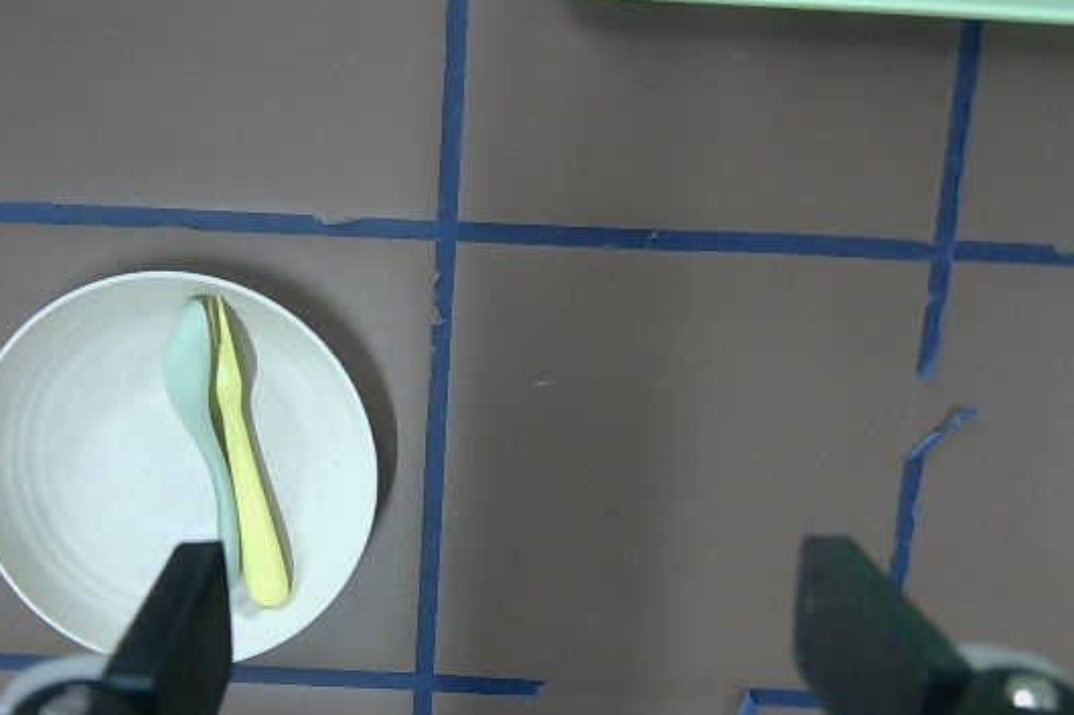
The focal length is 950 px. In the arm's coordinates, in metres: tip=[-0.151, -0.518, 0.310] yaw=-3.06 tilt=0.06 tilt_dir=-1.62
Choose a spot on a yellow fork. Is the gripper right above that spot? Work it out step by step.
Yellow fork: pixel (254, 479)
Going straight down, the gripper lands at: (475, 323)
Offset right in the image ≈ -0.111 m
Offset up in the image ≈ -0.075 m
Image right, in the arm's axes = (cos(yaw), sin(yaw)) = (cos(-3.06), sin(-3.06)) = (-0.997, -0.082)
Image up, in the arm's axes = (-sin(yaw), cos(yaw)) = (0.082, -0.997)
Move = offset right × image right + offset up × image up = -0.111 × (-0.997, -0.082) + (-0.075) × (0.082, -0.997) = (0.105, 0.084) m
Goal = tip + move = (-0.151, -0.518) + (0.105, 0.084) = (-0.046, -0.434) m
Distance to move = √(0.105² + 0.084²) = 0.134 m
Lined up (within 0.02 m)? 0.134 ≥ 0.02, so no
